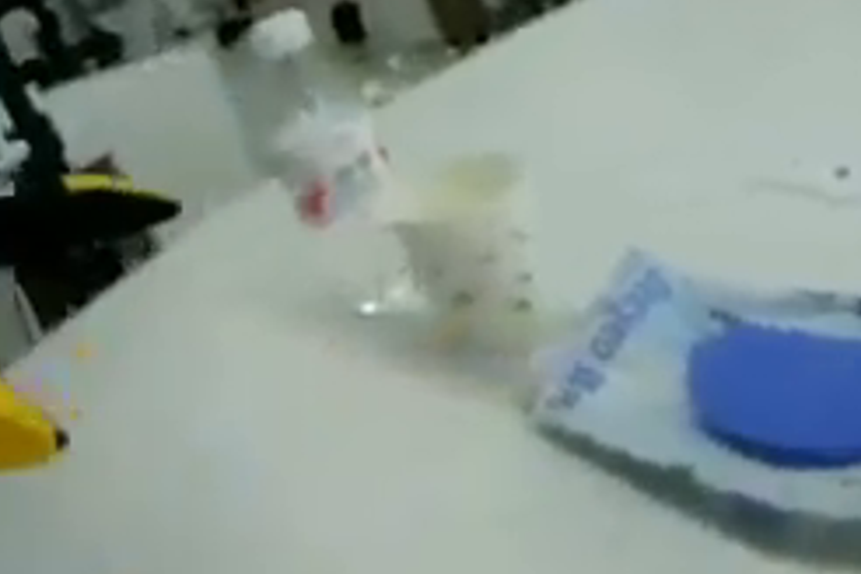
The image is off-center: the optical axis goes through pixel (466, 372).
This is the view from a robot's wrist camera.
What are the coordinates, in cm, of the paper cup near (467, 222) in a camera-centered frame with axes x right, y down, z forward?
Answer: (-0.4, -5.6, 31.6)
What are the camera-frame x, y, z coordinates of the blue disc, in cm? The axes are x right, y down, z forward.
Answer: (11.7, 1.7, 26.4)
